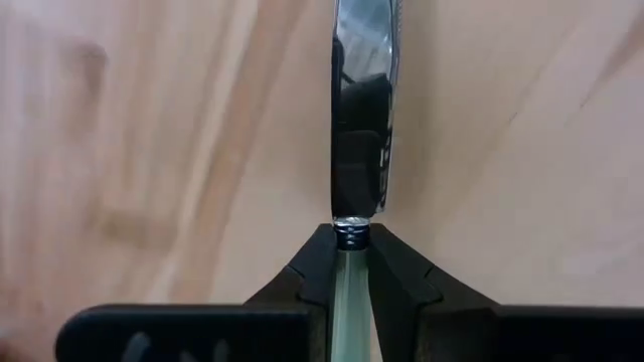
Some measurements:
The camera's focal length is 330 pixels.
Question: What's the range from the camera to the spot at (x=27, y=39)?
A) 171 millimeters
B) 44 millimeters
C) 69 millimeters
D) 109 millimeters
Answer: D) 109 millimeters

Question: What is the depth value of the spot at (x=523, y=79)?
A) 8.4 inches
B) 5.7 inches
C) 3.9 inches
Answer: C) 3.9 inches

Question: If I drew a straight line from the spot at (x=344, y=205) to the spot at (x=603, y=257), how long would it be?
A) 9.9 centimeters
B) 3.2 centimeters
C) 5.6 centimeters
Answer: A) 9.9 centimeters

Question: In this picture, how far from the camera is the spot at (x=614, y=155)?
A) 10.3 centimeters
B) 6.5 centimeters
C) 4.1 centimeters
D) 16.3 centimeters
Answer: A) 10.3 centimeters

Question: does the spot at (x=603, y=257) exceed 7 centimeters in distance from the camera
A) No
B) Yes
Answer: B) Yes

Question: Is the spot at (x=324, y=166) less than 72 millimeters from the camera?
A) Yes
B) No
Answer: B) No

